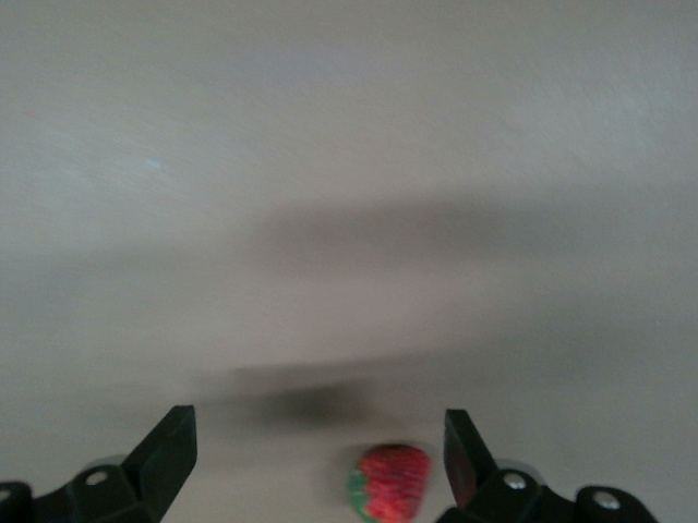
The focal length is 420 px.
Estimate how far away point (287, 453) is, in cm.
19.7
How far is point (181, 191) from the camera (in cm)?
17.4
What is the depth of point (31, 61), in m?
0.162
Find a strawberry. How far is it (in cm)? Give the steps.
Position in the image: (388, 476)
Edges: (348, 483), (425, 483)
Size in the image = 425 - 348 = 77 px
Real size ≈ 3.5 cm
Distance = focal length * real size / size in the image = 420 * 3.5 / 77 = 19.1 cm
